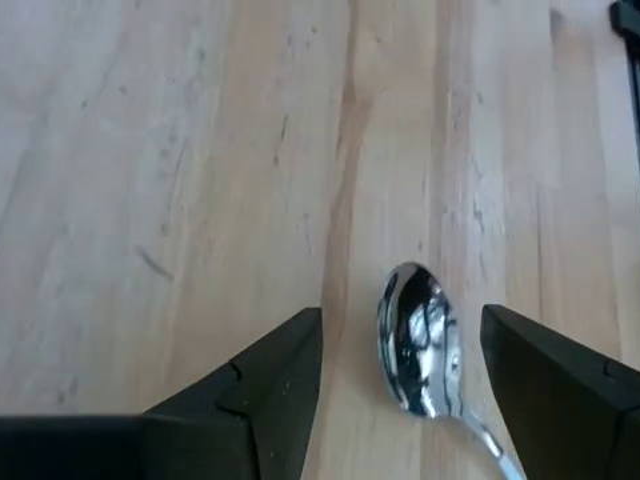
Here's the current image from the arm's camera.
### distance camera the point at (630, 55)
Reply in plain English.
Close to 31.1 cm.

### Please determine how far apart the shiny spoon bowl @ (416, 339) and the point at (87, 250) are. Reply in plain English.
Looks like 10.4 cm.

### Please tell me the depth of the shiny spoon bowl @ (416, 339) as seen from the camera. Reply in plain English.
Around 14.3 cm.

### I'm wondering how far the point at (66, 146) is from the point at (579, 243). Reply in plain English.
They're about 24.3 cm apart.

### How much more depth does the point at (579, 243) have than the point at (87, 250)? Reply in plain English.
Roughly 10.4 cm.

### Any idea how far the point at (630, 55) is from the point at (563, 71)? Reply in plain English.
Estimated: 10.5 cm.

